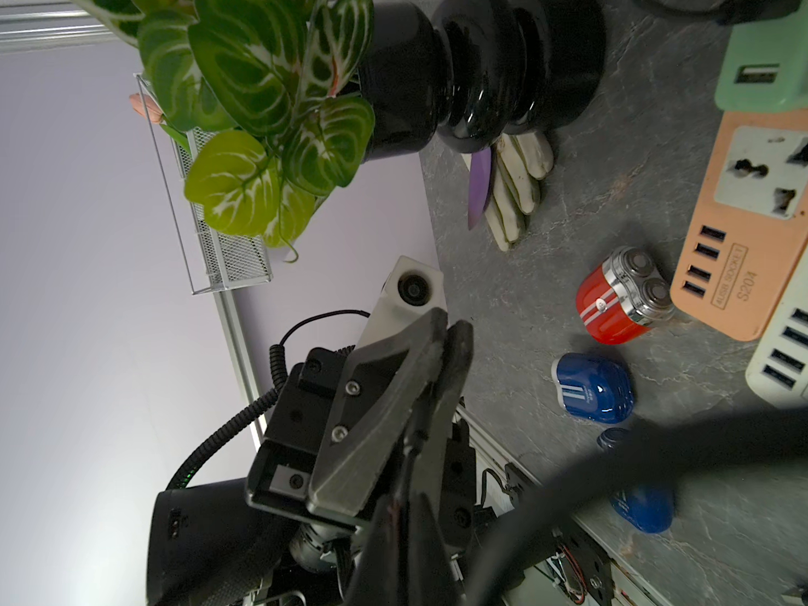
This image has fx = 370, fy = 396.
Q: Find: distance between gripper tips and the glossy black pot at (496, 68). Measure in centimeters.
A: I estimate 25.3 cm.
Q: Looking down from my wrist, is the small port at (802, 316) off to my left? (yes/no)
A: no
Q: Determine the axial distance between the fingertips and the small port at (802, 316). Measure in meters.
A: The small port at (802, 316) is 0.087 m ahead.
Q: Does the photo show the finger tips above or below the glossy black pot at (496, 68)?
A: The finger tips appear below the glossy black pot at (496, 68) in the photo.
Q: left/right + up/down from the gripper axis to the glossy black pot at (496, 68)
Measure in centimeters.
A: The gripper should go 6.2 cm to the right and 11.2 cm up.
